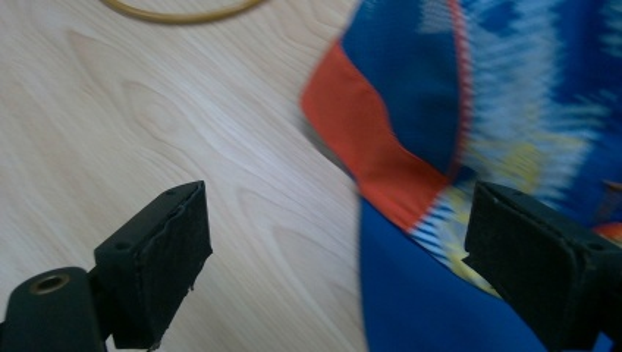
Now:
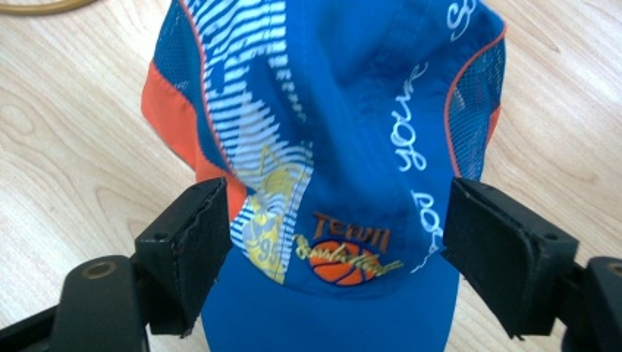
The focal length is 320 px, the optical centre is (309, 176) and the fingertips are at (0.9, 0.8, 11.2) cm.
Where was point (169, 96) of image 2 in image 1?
[346, 81]
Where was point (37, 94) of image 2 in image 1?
[181, 93]
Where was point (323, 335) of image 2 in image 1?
out of view
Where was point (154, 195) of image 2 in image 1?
[303, 200]
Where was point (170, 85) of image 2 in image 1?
[352, 68]
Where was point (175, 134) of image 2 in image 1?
[339, 128]
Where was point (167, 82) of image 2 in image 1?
[350, 64]
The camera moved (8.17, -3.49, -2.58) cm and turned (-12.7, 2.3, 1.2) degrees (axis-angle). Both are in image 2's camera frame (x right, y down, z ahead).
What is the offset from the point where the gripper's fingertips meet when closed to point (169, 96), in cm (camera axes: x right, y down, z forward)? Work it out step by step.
Match in image 1: (346, 81)
Lens distortion: small
With the camera's turn undone = (346, 81) rotated by (12.7, -2.3, -1.2) degrees = (333, -3)
Disparity in x = 333 − 169 = 164 px
Pixels from centre = 333 − 309 = 24 px
Depth = (focal length × move right − pixels from centre × move ahead) / disparity = (320 × 8.17 − 24 × (-2.58)) / 164 = (2614.4 − (-61.92)) / 164 = 2676.32 / 164 = 16.3 cm
Right of the camera = (x − centre x) × depth / focal length = (169 − 309) × 16.3 / 320 = -7.1 cm
Down from the camera = (y − centre y) × depth / focal length = (96 − 176) × 16.3 / 320 = -4.1 cm
Offset = (right, down, depth) − fingertips = (-7.1, -4.1, 16.3) − (0.9, 0.8, 11.2) = (-8.0, -4.9, 5.1) cm
Between the fingers? no
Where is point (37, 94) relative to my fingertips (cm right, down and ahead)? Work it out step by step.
Match in image 1: (181, 93)
Lens distortion: small
With the camera's turn undone = (181, 93) rotated by (12.7, -2.3, -1.2) degrees = (151, 12)
Disparity in x = 151 − 37 = 114 px
Pixels from centre = 151 − 309 = -158 px
Depth = (focal length × move right − pixels from centre × move ahead) / disparity = (320 × 8.17 − (-158) × (-2.58)) / 114 = (2614.4 − 407.64) / 114 = 2206.76 / 114 = 19.4 cm
Right of the camera ≈ -16.7 cm
Down from the camera ≈ -5.0 cm
Offset = (right, down, depth) − fingertips = (-16.7, -5.0, 19.4) − (0.9, 0.8, 11.2) = (-17.6, -5.8, 8.2) cm
Between the fingers? no
